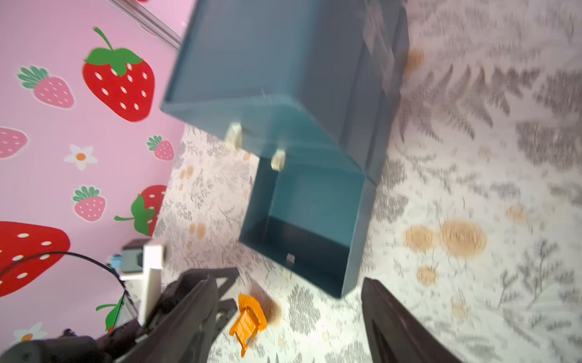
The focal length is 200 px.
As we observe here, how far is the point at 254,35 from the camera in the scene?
0.512ft

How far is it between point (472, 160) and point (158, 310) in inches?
16.47

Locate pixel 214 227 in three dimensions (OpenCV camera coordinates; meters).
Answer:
(-0.171, 0.108, 0.484)

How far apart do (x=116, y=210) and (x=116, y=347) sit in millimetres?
519

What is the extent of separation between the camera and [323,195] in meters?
0.335

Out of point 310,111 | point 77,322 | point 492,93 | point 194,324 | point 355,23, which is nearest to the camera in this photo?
point 194,324

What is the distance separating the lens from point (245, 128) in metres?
0.195

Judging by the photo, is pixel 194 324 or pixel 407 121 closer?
pixel 194 324

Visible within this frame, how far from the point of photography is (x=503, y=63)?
0.792 ft

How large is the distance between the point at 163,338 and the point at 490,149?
32.7 centimetres

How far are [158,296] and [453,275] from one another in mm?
357

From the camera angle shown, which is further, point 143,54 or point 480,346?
point 143,54

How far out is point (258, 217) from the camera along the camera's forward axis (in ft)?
1.200

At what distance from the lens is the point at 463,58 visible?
0.873ft

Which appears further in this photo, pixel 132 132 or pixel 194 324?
pixel 132 132

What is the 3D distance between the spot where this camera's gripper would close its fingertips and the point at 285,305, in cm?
28.0

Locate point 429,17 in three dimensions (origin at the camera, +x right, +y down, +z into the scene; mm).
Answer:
(211, -222, 302)

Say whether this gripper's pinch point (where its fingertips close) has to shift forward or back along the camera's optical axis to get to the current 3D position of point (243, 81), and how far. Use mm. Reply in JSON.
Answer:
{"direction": "forward", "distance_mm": 53}

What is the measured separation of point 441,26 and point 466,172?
201 millimetres

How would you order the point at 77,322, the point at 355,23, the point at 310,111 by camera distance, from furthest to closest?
the point at 77,322
the point at 355,23
the point at 310,111

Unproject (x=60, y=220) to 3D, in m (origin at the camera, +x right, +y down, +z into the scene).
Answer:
(-0.589, 0.105, 0.531)

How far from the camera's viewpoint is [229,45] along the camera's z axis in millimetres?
172

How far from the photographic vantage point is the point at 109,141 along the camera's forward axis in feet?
1.925

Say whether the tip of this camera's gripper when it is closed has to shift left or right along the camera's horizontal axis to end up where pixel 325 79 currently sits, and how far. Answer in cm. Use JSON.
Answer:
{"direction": "right", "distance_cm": 2.6}

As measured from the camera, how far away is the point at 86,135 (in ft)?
1.797

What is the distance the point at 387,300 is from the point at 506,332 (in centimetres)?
23.1

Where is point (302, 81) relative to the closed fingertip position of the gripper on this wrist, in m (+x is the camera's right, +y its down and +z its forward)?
(0.009, -0.105, 0.029)
